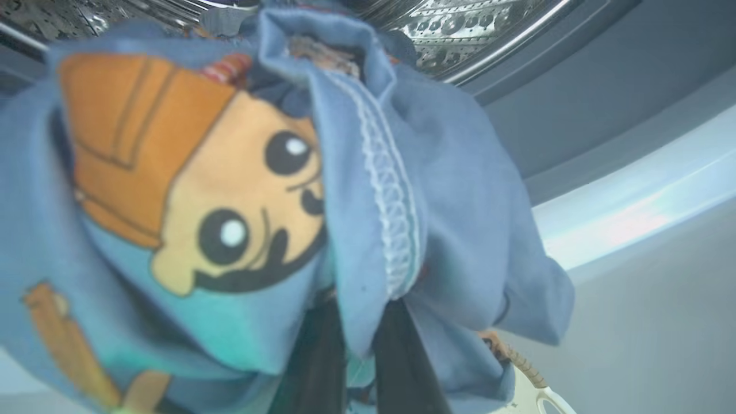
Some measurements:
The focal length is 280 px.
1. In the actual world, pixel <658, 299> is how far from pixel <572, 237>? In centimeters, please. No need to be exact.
52 cm
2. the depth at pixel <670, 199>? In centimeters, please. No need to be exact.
13 cm
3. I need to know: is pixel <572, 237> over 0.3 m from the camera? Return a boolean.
false
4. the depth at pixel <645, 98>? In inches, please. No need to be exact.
4 in
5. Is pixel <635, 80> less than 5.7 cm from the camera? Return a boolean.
false
